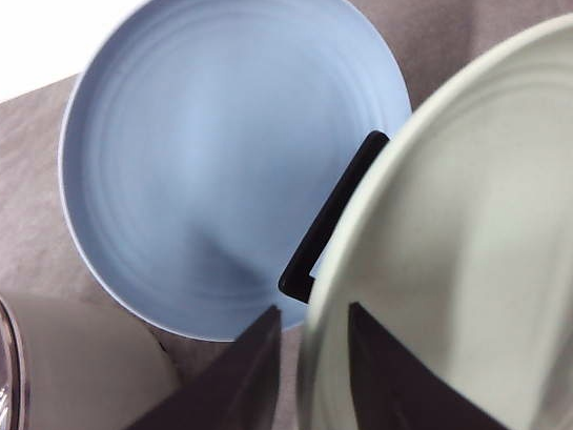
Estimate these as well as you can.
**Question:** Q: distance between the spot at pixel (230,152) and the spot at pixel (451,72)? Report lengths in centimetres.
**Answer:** 17.6

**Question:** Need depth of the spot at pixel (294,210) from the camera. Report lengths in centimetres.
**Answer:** 29.3

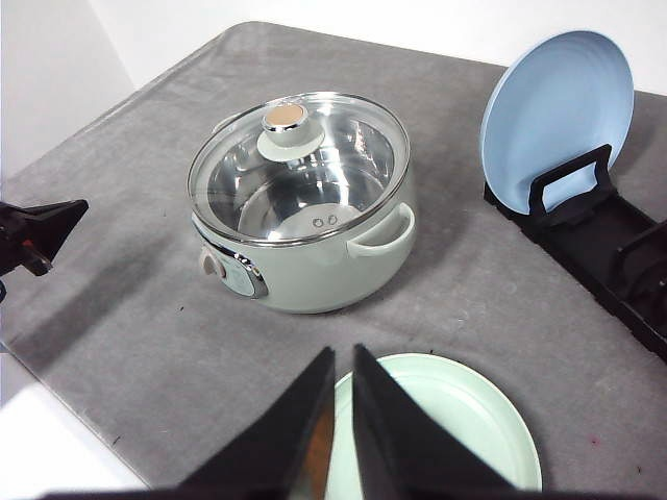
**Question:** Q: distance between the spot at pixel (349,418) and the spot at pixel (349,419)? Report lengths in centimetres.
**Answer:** 0.1

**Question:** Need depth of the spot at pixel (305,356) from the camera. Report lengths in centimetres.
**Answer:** 50.5

